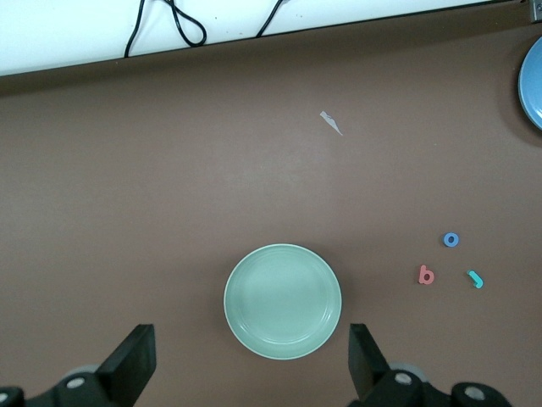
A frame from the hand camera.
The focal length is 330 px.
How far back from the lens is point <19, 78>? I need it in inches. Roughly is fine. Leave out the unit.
23
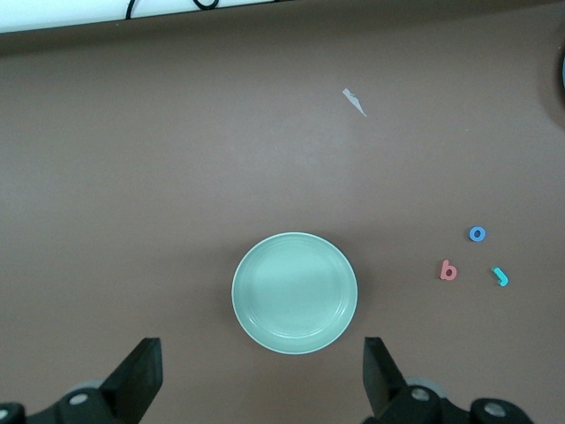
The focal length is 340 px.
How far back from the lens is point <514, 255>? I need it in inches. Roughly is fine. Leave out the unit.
22
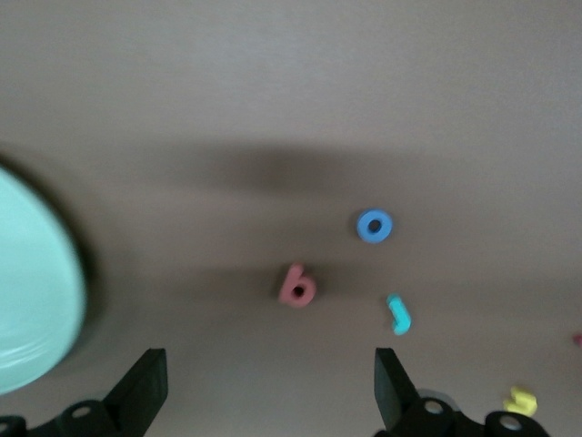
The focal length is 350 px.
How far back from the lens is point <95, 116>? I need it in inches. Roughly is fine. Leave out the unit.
9
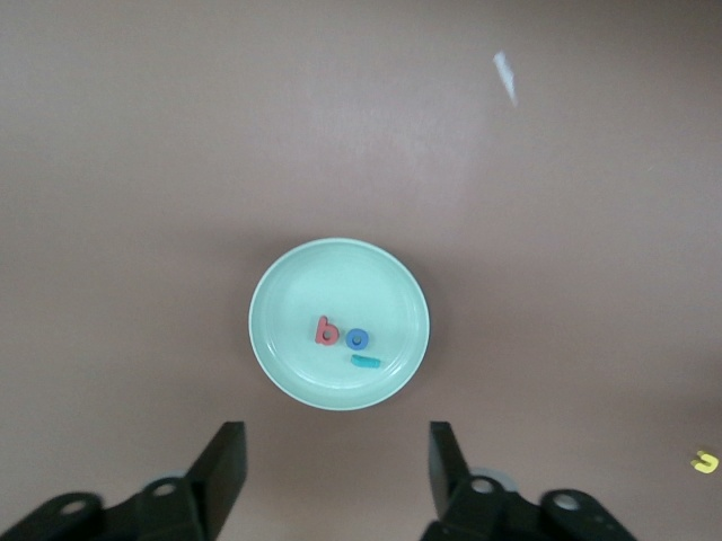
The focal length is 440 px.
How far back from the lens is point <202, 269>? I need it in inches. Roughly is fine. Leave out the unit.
19
